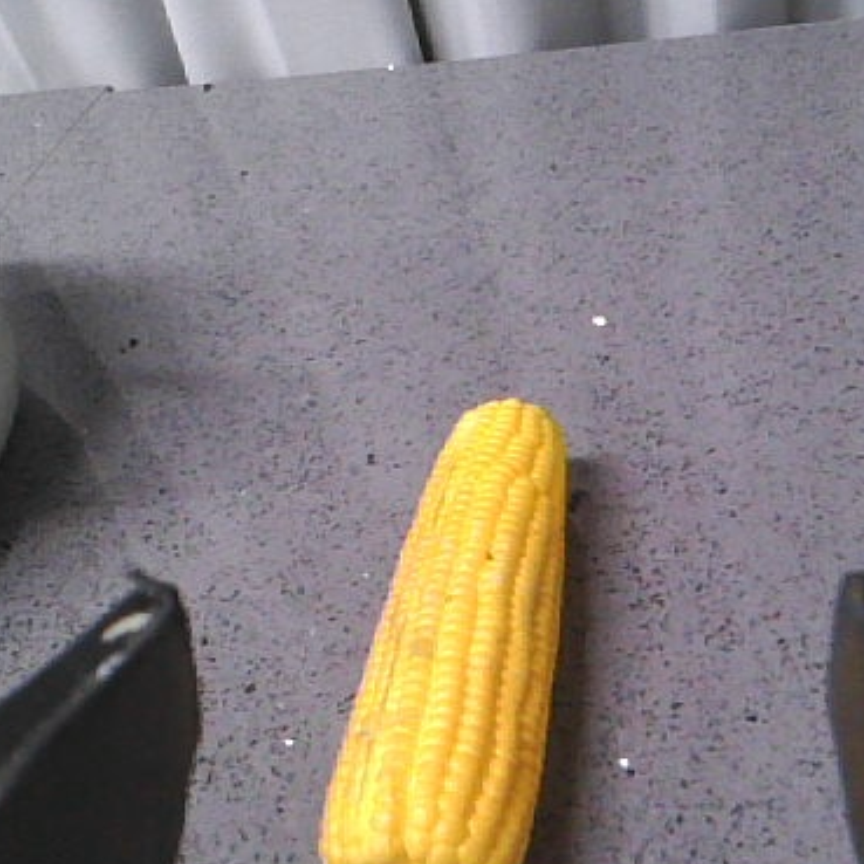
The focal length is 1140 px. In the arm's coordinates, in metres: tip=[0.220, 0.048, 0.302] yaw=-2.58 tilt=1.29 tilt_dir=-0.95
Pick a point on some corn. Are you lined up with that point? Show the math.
Corn: at (432, 801)
Going straight down, the gripper lands: below the image
Gap right in the image ≈ -0.045 m
Gap up in the image ≈ 0.072 m
Image right, in the arm's axes = (cos(yaw), sin(yaw)) = (cos(-2.58), sin(-2.58)) = (-0.846, -0.533)
Image up, in the arm's axes = (-sin(yaw), cos(yaw)) = (0.533, -0.846)
Move = gap right × image right + gap up × image up = -0.045 × (-0.846, -0.533) + 0.072 × (0.533, -0.846) = (0.076, -0.037) m
Goal = tip + move = (0.220, 0.048) + (0.076, -0.037) = (0.296, 0.011) m
Length of the move = √(0.076² + (-0.037)²) = 0.085 m
Lined up (within 0.02 m)? 0.085 ≥ 0.02, so no
